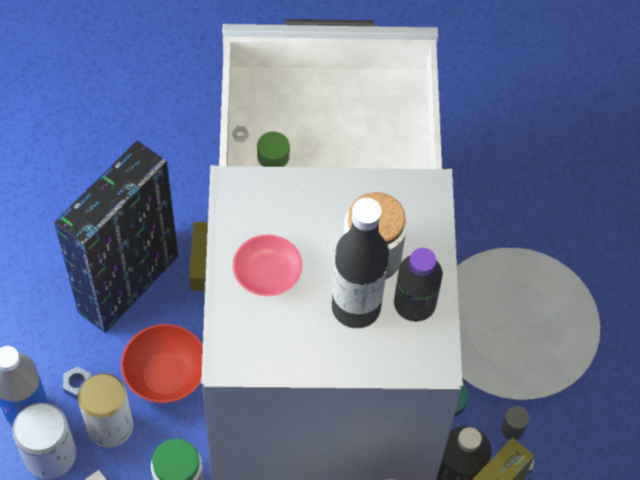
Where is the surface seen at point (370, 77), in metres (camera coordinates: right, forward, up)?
(0.069, 2.042, 0.223)

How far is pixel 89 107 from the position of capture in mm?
2404

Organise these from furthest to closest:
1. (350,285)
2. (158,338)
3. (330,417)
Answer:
(158,338)
(330,417)
(350,285)

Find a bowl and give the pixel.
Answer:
[267, 265]

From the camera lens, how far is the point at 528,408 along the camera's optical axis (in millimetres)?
2174

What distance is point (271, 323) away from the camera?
177.4 centimetres

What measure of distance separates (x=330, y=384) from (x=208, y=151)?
728 mm

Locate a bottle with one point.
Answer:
(360,268)

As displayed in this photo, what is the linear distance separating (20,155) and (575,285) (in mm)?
889

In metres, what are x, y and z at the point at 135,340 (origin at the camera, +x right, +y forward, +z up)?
(-0.268, 2.169, -0.146)

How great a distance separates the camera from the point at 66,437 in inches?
79.96

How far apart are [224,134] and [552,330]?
624 millimetres

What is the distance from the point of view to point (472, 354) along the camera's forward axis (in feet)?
7.231

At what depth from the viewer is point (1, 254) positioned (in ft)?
7.453

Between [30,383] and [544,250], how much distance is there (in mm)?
810

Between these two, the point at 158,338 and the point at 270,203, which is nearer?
the point at 270,203

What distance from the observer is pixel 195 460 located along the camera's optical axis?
6.577 ft

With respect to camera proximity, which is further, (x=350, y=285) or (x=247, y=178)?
(x=247, y=178)

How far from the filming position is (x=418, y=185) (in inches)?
73.65
